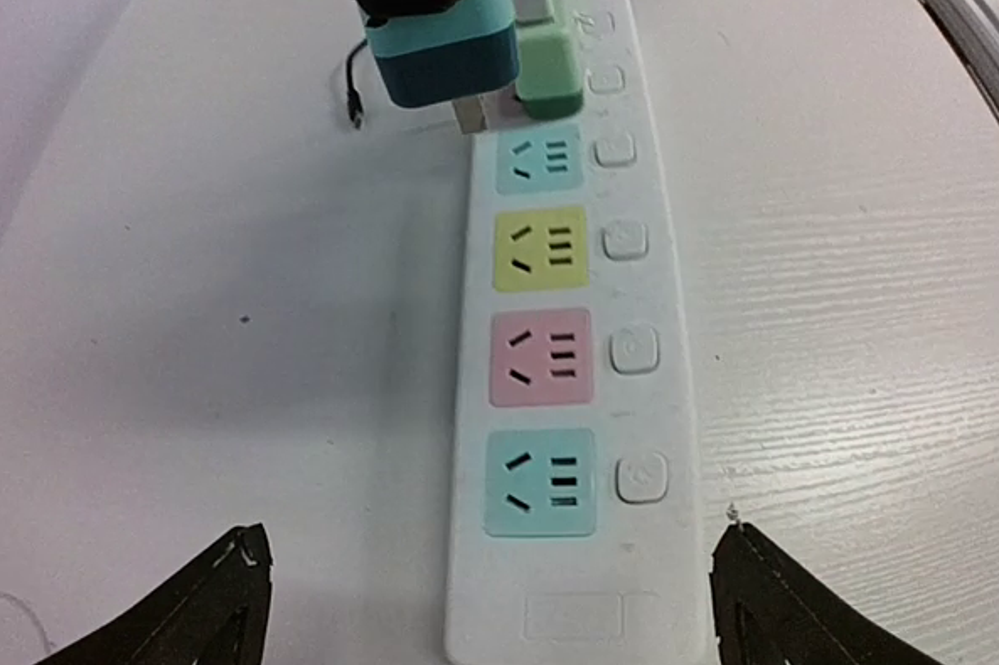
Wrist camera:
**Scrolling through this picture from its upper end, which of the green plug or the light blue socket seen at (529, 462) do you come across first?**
the green plug

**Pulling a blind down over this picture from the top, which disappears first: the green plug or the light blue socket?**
the green plug

